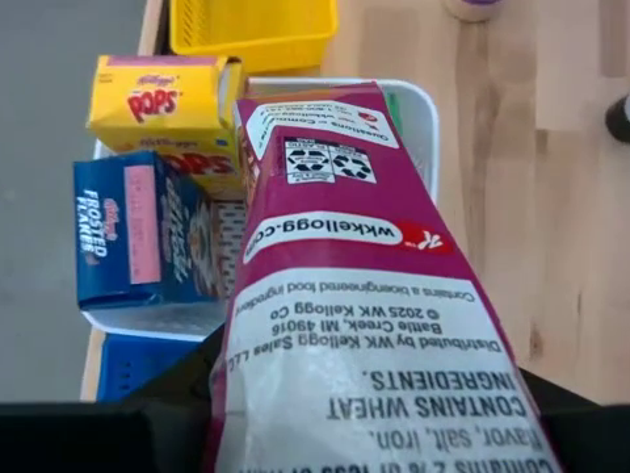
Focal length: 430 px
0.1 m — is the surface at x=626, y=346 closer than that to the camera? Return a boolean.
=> False
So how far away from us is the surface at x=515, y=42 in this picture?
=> Roughly 0.329 m from the viewpoint.
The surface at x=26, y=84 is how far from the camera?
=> 1.237 m, roughly.
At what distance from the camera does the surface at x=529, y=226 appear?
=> 0.306 m.
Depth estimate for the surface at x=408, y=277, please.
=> It's roughly 0.070 m from the lens.
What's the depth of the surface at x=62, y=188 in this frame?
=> I'd estimate 1.178 m.
